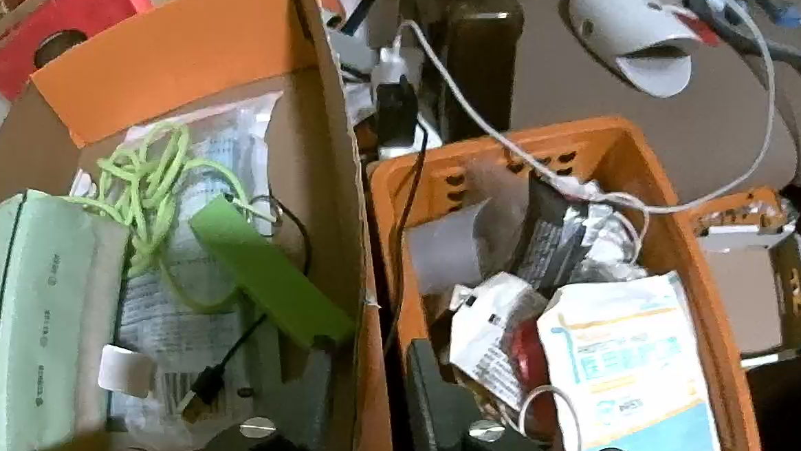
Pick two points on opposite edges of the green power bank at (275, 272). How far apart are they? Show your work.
Actual size ~ 2.7 cm
Edges: (249, 299), (290, 258)
Size in the image = sqrt((290 - 249)**2 + (299 - 258)**2) = 58 px
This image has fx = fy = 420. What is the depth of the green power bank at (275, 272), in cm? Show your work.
Distance from the camera = focal length * actual size / size in the image = 420 * 2.7 / 58 = 19.6 cm
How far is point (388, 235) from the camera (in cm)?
31.0
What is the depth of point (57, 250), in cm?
16.0
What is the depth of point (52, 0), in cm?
47.4
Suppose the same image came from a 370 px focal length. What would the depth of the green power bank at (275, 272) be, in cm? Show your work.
Distance from the camera = focal length * actual size / size in the image = 370 * 2.7 / 58 = 17.2 cm
